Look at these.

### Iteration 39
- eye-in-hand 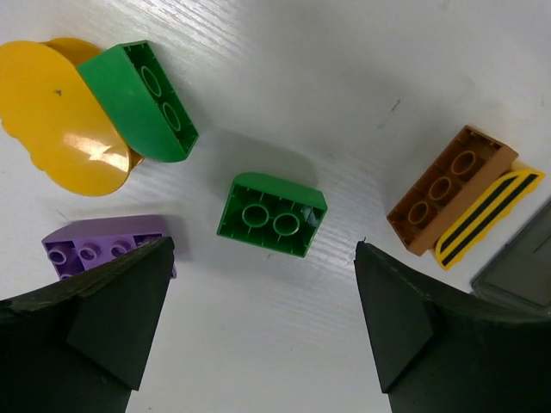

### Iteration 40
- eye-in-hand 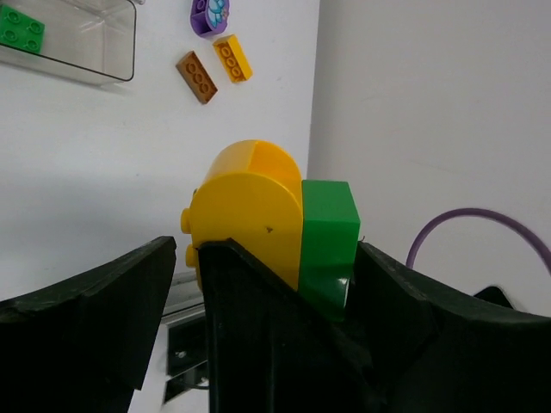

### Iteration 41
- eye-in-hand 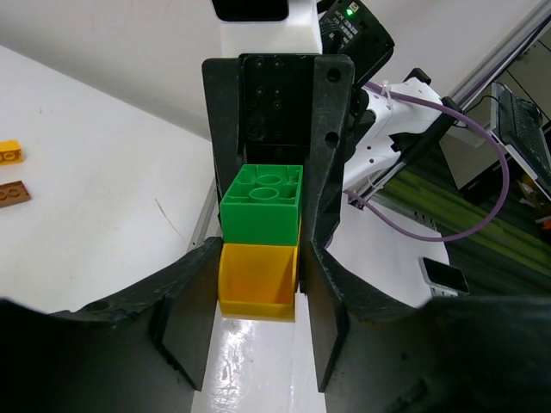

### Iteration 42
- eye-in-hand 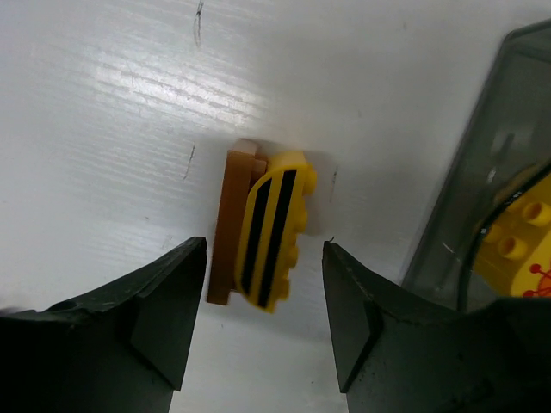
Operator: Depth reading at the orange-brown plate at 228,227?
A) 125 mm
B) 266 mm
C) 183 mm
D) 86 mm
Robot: A) 125 mm
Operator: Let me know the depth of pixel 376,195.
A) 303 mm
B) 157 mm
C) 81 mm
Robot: B) 157 mm
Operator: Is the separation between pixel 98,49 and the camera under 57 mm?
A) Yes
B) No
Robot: B) No
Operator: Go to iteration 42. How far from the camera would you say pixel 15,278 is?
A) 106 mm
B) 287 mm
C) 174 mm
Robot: C) 174 mm
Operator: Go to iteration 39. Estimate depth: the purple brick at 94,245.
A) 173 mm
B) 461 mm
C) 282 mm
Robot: A) 173 mm
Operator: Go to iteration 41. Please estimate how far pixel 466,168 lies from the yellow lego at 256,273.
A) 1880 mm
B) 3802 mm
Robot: B) 3802 mm
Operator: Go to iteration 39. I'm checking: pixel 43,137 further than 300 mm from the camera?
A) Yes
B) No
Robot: B) No
